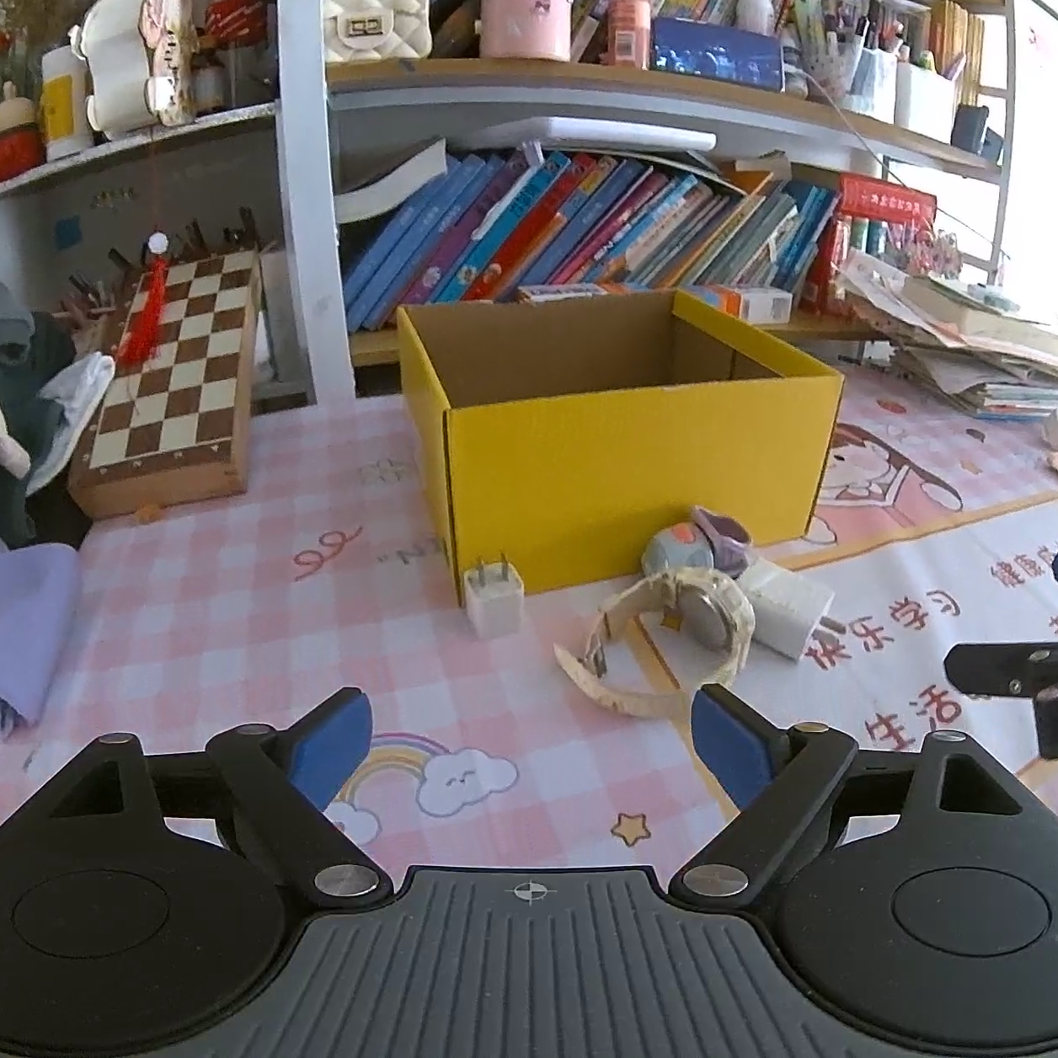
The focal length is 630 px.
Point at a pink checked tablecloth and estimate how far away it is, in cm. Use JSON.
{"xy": [211, 569], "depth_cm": 37.6}
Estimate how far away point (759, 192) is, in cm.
67.0
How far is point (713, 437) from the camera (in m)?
0.331
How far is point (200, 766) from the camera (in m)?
0.083
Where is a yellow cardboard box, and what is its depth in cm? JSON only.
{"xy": [633, 477], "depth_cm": 33.0}
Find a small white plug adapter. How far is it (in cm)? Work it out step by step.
Pixel: (494, 599)
Endpoints: (487, 562), (502, 636)
Span in pixels = √((502 − 487)² + (636 − 562)²) = 76 px
Real span ≈ 3.9 cm
Depth = focal length × real span / span in pixels = 630 × 3.9 / 76 = 32.3 cm
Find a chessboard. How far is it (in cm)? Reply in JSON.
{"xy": [173, 376], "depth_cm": 44.7}
